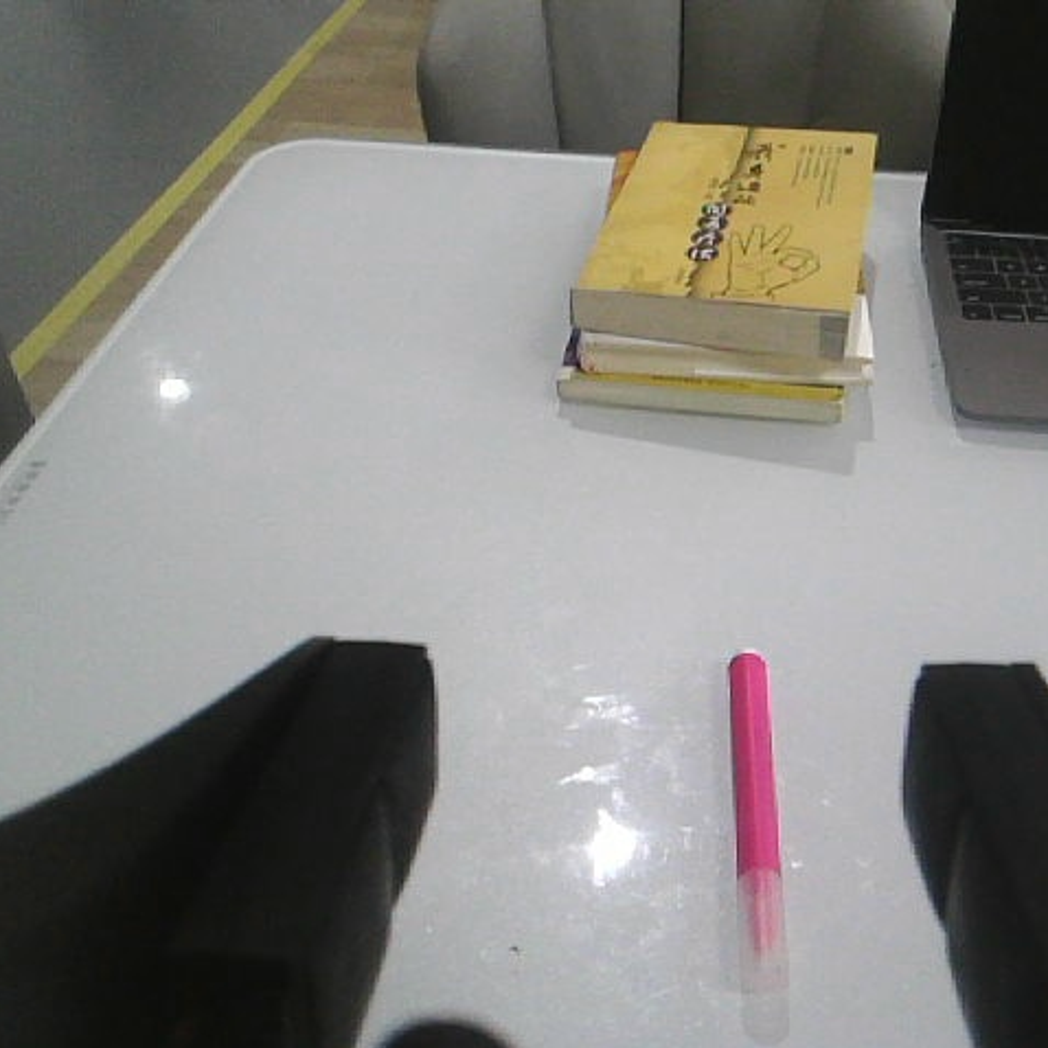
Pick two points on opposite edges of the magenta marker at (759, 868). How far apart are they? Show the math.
Actual span ≈ 12.5 cm
Edges: (747, 652), (766, 989)
Apparent span = √((766 − 747)² + (989 − 652)²) = 338 px
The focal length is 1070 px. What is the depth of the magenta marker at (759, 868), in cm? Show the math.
Depth = focal length × actual span / apparent span = 1070 × 12.5 / 338 = 39.6 cm
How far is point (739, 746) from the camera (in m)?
0.410
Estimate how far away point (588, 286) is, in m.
0.556
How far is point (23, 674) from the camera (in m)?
0.437
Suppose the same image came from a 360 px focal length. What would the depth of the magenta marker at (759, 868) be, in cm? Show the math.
Depth = focal length × actual span / apparent span = 360 × 12.5 / 338 = 13.3 cm
